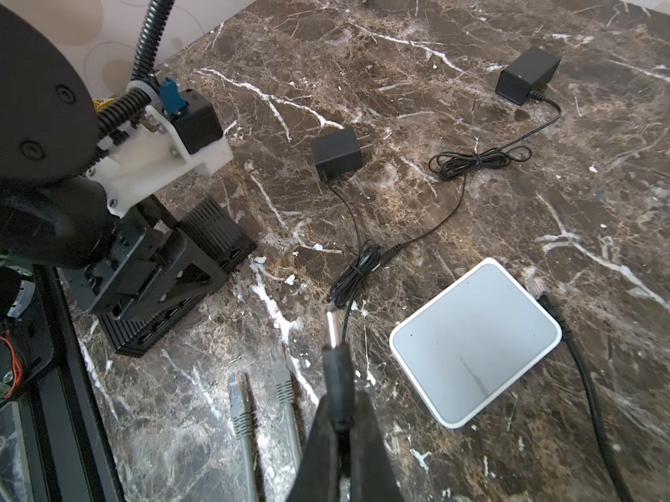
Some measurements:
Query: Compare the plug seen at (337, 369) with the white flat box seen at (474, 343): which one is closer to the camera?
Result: plug
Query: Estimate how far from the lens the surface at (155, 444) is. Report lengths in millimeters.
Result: 230
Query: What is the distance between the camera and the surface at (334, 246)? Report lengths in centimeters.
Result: 27
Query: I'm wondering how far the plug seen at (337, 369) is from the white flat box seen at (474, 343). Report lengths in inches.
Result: 6
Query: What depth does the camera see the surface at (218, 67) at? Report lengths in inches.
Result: 17
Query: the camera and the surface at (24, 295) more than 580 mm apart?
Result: no
